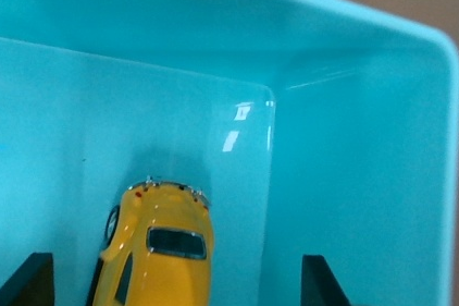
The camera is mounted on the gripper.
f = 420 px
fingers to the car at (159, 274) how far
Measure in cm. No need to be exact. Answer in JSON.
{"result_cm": 1}
